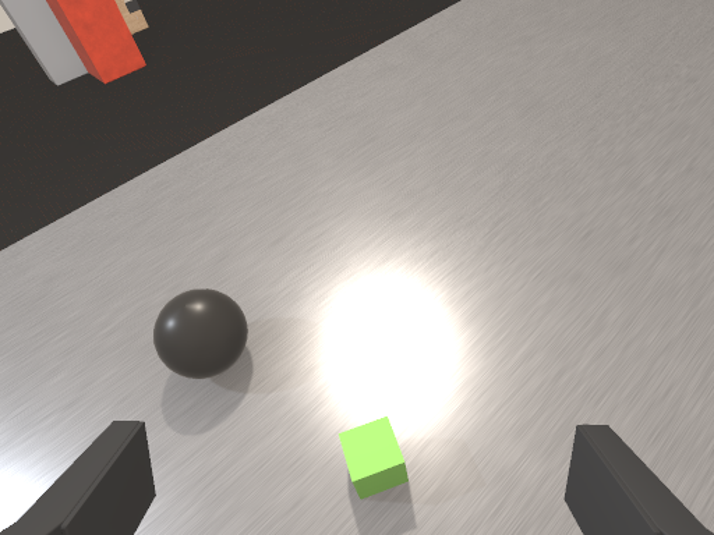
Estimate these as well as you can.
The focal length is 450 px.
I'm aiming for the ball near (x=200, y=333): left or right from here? left
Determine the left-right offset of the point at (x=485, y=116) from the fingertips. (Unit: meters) right by 0.127 meters
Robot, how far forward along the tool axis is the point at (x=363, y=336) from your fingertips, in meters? 0.188 meters
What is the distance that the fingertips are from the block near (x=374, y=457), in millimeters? 123 millimeters
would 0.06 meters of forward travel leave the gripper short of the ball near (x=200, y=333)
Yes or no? yes
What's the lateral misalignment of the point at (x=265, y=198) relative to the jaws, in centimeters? left by 8.9 centimeters
